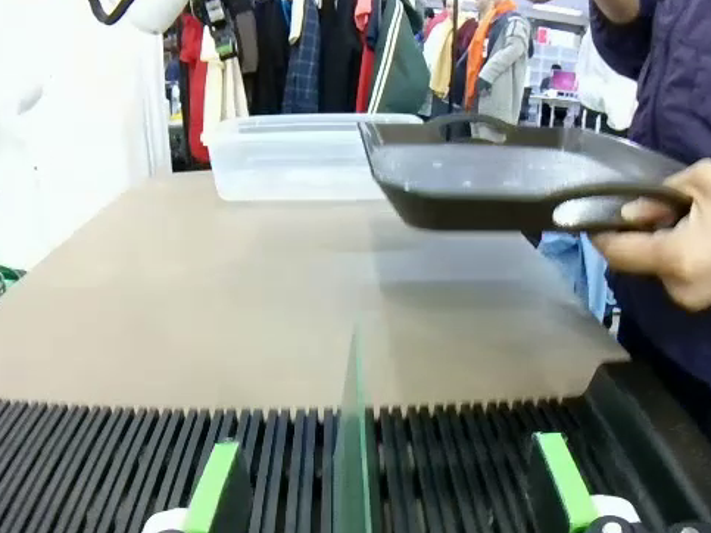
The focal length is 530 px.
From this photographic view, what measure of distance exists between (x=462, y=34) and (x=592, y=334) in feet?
10.56

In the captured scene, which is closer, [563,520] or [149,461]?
[563,520]

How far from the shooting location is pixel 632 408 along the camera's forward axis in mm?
256

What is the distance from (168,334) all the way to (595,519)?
0.37 meters

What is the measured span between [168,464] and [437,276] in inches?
12.78

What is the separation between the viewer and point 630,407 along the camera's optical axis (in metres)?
0.26

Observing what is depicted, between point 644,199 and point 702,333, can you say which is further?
point 702,333

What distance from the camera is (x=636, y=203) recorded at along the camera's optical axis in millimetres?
285

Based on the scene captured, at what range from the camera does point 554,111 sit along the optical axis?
231.05 inches

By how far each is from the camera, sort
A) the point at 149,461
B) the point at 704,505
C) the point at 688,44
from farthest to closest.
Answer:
the point at 688,44
the point at 149,461
the point at 704,505

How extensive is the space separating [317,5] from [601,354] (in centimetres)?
171.0

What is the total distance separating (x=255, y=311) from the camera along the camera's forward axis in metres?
0.45

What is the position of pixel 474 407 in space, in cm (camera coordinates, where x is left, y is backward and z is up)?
(-7.2, -30.8, -8.5)

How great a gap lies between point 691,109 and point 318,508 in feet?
1.42

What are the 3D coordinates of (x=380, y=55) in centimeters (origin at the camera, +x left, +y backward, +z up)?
(-7.9, -171.3, 72.1)

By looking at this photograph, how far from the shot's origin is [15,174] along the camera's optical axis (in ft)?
2.60

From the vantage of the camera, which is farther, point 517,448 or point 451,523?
point 517,448

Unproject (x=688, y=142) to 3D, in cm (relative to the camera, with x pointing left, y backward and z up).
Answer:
(-29.2, -39.7, 11.5)

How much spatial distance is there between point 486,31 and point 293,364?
306.0cm

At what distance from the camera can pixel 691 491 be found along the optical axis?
0.645 ft

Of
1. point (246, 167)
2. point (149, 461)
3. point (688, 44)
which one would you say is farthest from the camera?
point (246, 167)

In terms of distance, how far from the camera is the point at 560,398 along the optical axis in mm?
323

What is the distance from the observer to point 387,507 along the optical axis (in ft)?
0.79
